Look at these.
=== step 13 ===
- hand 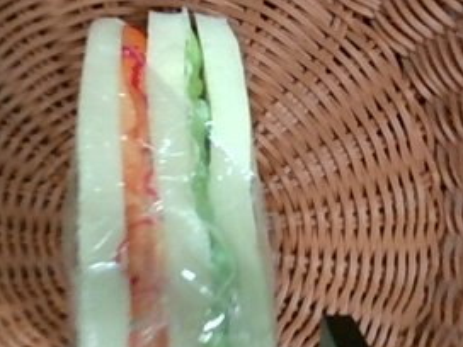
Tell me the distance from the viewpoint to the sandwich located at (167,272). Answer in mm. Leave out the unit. 182
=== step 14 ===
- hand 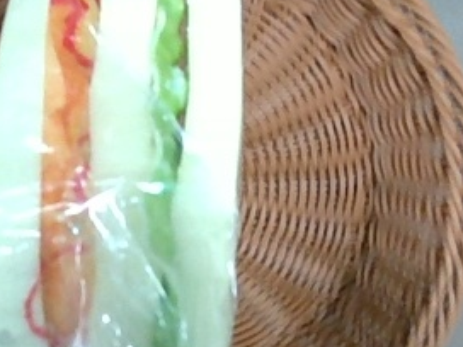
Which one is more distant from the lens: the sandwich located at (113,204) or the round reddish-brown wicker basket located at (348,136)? round reddish-brown wicker basket
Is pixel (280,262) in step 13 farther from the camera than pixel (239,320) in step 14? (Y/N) N
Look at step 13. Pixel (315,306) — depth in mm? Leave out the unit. 261
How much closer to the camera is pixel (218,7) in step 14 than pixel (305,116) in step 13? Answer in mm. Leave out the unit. 102
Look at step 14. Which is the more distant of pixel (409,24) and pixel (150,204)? pixel (409,24)
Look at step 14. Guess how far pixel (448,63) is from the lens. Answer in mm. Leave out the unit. 270
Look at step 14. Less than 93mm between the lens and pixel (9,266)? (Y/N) N
